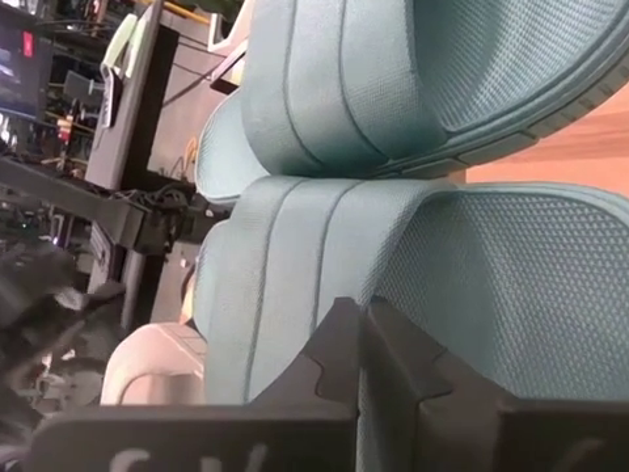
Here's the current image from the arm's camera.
Is it the case that the spot at [450, 75] lies farther from the camera than the spot at [345, 357]?
Yes.
Need depth of the spot at [235, 241] from the camera.
159 millimeters.
Is the spot at [38, 196] located more distant from the camera compared to the spot at [67, 286]?
Yes.
How far are the spot at [345, 357] and the spot at [118, 340] from each other?
387 millimeters.
Let me check the distance from the spot at [67, 286] to the spot at [450, 75].
344 millimeters.
Distance of the spot at [463, 253] from the lens?
119 millimeters.
what depth is the spot at [118, 340] at
400 millimeters.
The spot at [38, 196] is how far from the spot at [463, 253]?
618 millimeters.
